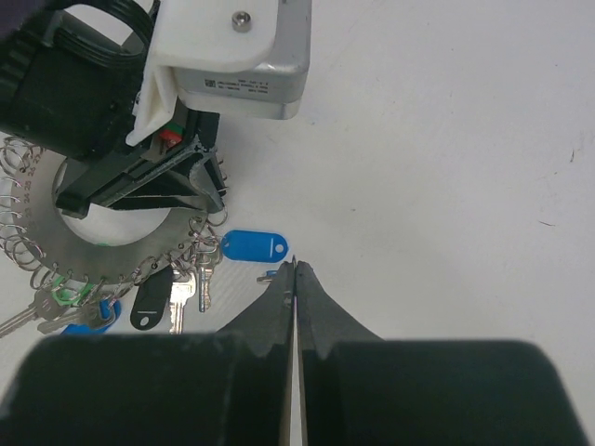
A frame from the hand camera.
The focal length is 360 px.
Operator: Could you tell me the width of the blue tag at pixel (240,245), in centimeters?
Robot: 2.2 cm
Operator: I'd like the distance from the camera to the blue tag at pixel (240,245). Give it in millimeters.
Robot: 265 mm
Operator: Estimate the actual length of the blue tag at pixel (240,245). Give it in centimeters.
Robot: 4.9 cm
